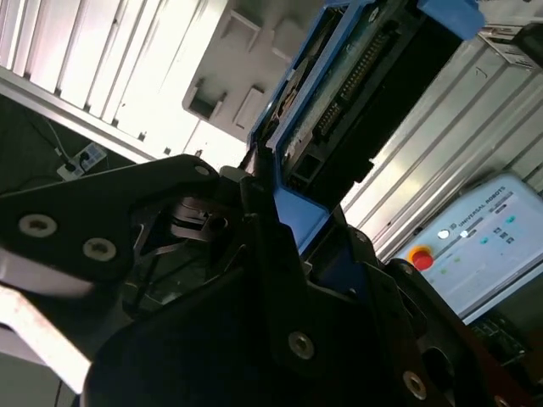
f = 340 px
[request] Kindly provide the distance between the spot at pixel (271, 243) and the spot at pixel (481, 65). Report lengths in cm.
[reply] ~47.2 centimetres
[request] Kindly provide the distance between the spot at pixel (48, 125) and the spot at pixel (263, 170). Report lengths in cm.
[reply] ~150.6 centimetres
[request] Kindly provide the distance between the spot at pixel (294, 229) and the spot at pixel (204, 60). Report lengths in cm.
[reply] ~35.7 centimetres
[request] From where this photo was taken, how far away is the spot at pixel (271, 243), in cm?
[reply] Close to 8.7 centimetres.
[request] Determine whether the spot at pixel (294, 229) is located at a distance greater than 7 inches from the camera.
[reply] No
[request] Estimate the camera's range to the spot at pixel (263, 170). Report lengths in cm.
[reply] Estimated at 13.1 centimetres.
